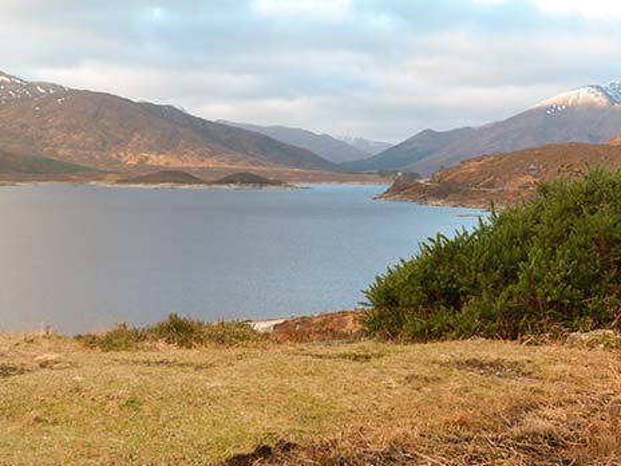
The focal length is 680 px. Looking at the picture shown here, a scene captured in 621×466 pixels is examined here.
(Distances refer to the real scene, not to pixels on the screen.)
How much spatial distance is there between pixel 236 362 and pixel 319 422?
2903 millimetres

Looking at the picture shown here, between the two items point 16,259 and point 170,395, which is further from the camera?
point 16,259

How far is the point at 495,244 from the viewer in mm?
11935

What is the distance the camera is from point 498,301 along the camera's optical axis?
1090 cm

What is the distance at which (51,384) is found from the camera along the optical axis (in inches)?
289

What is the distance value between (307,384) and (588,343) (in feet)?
14.4

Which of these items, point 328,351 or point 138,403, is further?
point 328,351

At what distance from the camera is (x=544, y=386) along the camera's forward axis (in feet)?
24.3

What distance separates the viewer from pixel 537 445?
5.68m

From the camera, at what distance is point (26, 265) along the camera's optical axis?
6090 centimetres

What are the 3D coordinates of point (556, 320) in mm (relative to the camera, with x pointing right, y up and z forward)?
(3967, -1417, 10860)

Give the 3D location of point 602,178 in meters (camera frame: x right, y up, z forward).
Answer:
(5.50, 1.02, 12.60)

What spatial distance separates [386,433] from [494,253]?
6629 mm

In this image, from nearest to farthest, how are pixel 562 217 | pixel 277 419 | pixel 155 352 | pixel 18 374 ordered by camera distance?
pixel 277 419 → pixel 18 374 → pixel 155 352 → pixel 562 217

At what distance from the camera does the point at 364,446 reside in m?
5.58

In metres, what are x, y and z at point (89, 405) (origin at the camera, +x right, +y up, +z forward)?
(-2.18, -1.69, 6.73)

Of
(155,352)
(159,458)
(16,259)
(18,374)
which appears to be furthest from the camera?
(16,259)

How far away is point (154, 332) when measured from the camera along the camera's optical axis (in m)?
15.4

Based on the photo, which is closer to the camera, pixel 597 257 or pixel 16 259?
pixel 597 257

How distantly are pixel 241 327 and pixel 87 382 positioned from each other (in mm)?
9051

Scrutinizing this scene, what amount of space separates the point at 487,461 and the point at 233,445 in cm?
205

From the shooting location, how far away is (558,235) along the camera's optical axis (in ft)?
38.5

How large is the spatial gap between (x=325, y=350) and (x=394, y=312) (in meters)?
2.72
